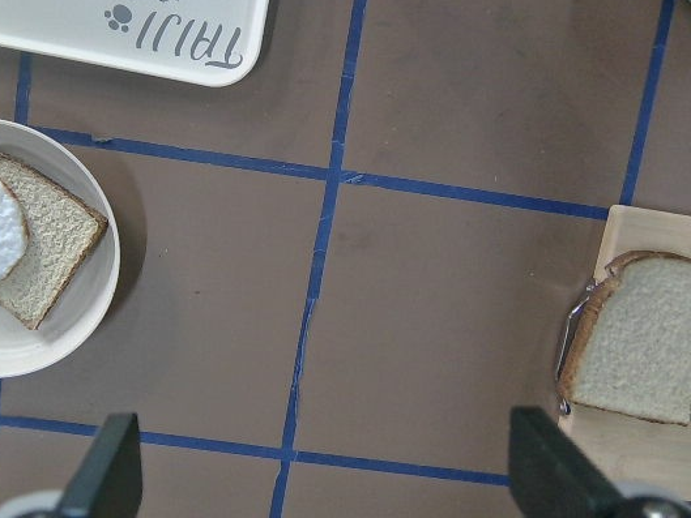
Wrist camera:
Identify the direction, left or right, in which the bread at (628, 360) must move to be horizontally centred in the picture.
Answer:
left
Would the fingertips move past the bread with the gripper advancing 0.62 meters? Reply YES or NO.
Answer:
YES
